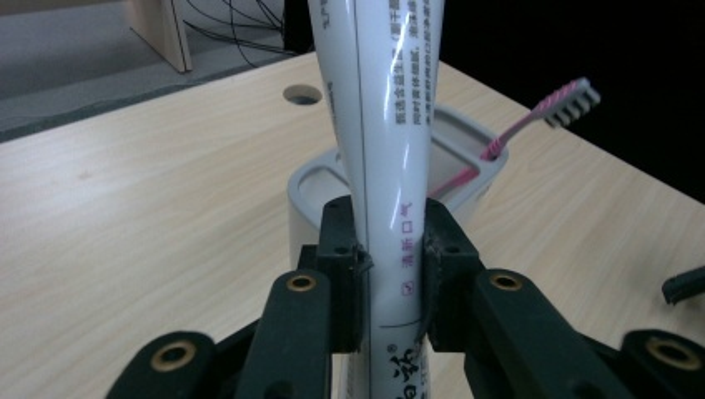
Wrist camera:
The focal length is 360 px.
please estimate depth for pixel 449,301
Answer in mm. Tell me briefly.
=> Close to 74 mm.
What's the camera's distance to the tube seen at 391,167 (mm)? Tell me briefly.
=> Depth: 74 mm.
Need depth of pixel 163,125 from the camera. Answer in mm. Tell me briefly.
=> Approximately 386 mm.
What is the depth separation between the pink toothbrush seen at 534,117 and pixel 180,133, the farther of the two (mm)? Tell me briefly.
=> That's about 165 mm.
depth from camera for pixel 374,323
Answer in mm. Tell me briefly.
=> That's 79 mm.
